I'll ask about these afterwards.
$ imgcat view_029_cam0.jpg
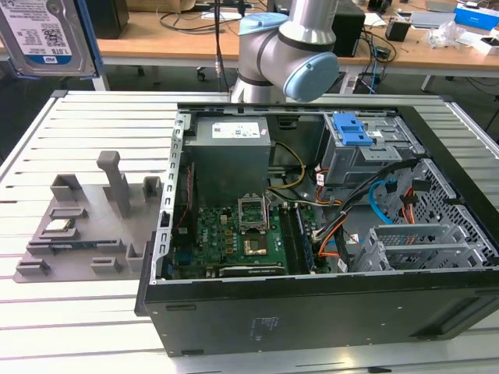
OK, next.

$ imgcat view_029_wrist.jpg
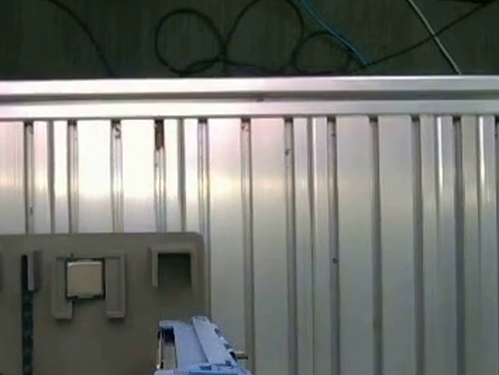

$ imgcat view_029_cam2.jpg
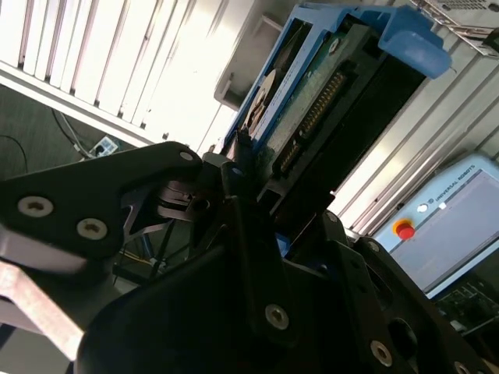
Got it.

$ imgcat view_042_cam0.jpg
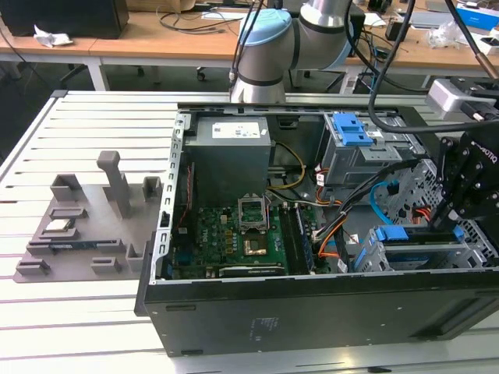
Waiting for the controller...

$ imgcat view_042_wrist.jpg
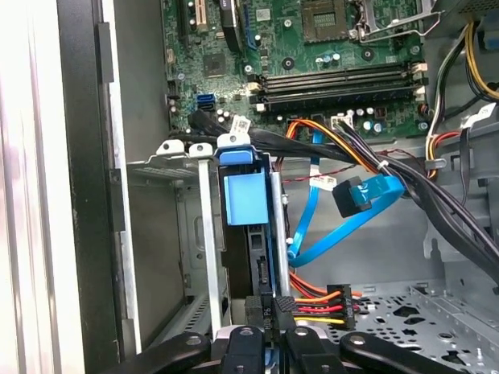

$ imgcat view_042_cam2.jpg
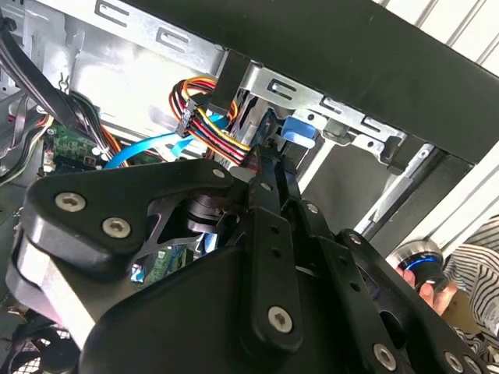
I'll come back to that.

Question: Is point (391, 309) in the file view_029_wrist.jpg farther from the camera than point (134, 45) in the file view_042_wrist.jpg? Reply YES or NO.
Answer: YES

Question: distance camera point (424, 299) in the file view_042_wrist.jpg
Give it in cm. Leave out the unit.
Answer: 27.6

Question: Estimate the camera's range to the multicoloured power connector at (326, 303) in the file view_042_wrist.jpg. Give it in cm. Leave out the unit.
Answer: 17.3

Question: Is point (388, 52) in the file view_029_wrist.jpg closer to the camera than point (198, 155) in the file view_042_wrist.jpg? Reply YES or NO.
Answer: NO

